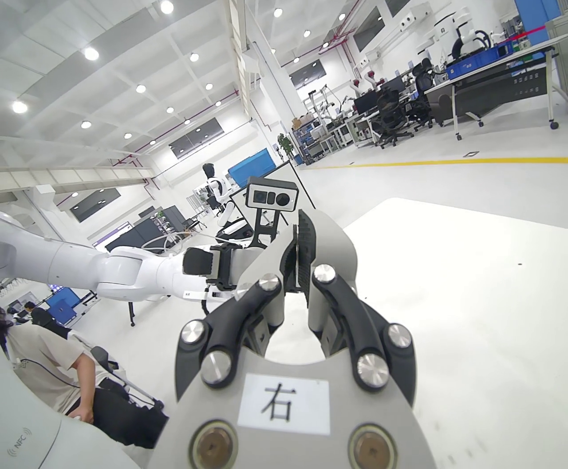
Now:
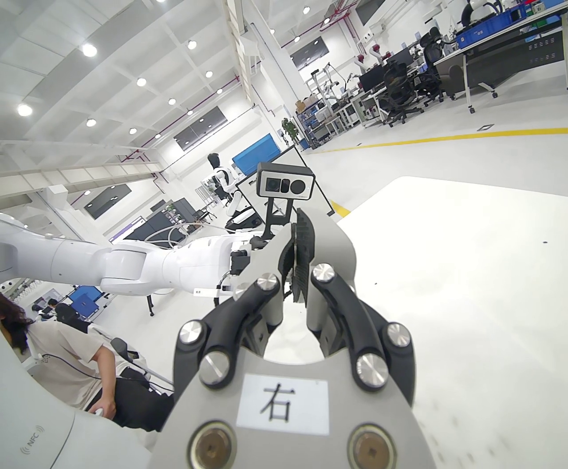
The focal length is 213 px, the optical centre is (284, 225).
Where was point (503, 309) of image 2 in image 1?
[482, 324]
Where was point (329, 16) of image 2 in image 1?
[327, 40]
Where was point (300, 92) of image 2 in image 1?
[296, 110]
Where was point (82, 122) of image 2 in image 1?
[77, 123]
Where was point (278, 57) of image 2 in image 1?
[277, 75]
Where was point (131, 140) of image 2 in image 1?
[125, 145]
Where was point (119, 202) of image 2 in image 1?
[107, 206]
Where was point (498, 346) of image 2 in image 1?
[477, 358]
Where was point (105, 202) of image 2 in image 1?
[92, 205]
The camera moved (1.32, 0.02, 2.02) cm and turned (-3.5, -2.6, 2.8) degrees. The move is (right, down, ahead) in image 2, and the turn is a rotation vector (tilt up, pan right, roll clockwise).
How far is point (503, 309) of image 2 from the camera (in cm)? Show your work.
In image 1: (482, 324)
Lens distortion: too large to triangulate
Depth by eye ≈ 22.7 cm
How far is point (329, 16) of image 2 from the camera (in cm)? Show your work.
In image 1: (327, 40)
Lens distortion: too large to triangulate
Depth by eye ≈ 568.6 cm
